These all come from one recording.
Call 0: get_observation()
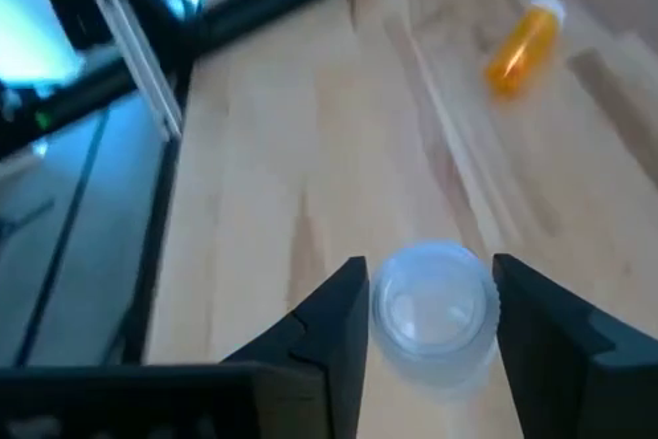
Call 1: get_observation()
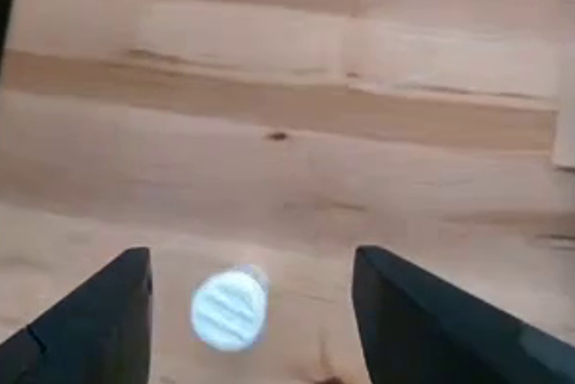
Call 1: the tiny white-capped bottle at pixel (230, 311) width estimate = 2.8 centimetres
